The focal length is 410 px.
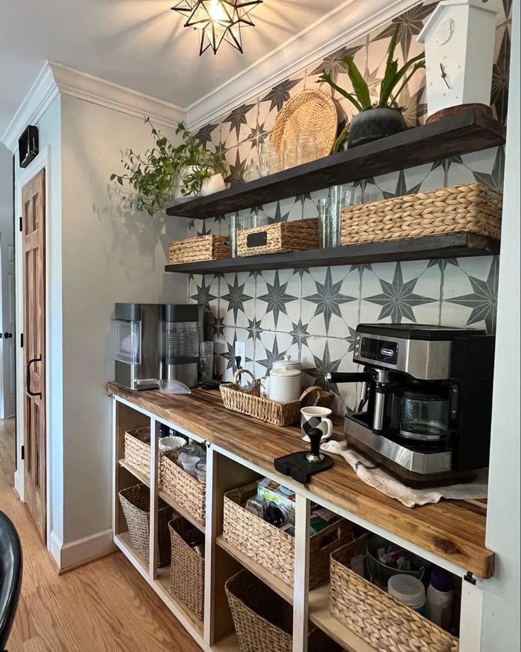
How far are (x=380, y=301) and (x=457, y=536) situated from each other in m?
0.84

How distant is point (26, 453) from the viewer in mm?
2748

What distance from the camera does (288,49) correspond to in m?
1.76

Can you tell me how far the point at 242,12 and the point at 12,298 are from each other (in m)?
4.36

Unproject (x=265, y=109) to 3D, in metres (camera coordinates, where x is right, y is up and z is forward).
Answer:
(0.03, 1.03, 1.97)

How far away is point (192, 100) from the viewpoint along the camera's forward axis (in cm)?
227

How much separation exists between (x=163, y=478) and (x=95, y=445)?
570 mm

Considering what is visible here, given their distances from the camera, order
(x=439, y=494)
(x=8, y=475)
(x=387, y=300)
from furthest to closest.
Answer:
1. (x=8, y=475)
2. (x=387, y=300)
3. (x=439, y=494)

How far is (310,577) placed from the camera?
1202 mm

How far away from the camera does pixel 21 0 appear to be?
1515 mm

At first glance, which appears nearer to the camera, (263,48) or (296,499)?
(296,499)

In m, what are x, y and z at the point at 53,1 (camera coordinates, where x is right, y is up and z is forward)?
(-0.76, 1.19, 1.52)

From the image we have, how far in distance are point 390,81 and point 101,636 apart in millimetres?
2381

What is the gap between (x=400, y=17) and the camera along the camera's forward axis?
142 cm

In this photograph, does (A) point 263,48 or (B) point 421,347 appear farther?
(A) point 263,48

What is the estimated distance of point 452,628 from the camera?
3.59 feet

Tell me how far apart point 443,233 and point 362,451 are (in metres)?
0.66

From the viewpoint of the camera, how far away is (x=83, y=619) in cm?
182

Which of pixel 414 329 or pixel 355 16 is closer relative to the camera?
pixel 414 329

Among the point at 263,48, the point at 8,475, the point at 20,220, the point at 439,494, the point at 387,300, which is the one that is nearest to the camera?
the point at 439,494

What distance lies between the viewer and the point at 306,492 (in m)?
1.13

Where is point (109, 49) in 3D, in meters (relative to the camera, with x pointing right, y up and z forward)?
(-0.66, 1.21, 1.81)

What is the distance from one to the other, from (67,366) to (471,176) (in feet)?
6.31
